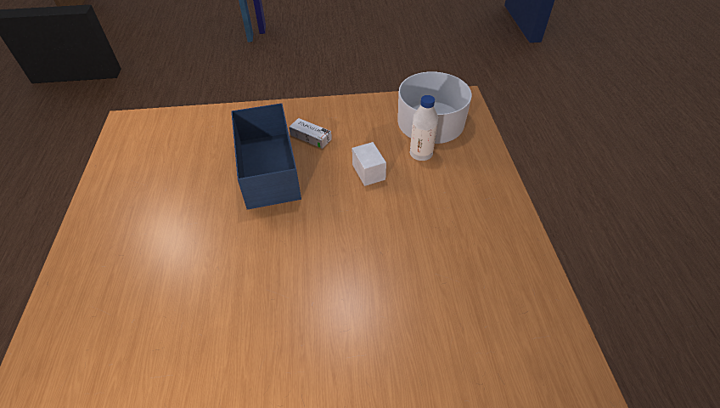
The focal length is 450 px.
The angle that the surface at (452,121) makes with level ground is 88°.
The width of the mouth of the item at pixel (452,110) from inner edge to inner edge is 0.172m.
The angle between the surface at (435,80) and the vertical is 1°.
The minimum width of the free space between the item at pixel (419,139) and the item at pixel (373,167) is 0.090m.
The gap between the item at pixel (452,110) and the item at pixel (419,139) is 0.007m.
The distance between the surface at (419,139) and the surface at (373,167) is 0.134m.
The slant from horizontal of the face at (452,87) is 89°.
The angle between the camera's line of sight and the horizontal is 49°.
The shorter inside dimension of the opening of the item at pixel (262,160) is 0.116m.
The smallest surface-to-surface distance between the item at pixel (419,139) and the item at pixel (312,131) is 0.198m.
